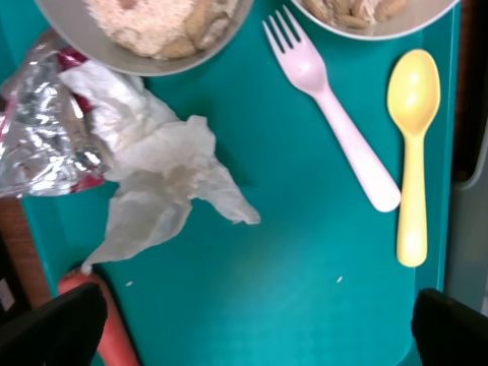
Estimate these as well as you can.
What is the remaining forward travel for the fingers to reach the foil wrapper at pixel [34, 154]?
12.2cm
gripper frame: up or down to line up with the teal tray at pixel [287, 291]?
down
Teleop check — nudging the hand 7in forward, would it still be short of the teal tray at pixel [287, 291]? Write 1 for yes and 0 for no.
0
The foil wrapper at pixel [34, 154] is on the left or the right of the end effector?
left
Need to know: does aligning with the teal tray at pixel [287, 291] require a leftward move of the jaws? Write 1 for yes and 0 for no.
0
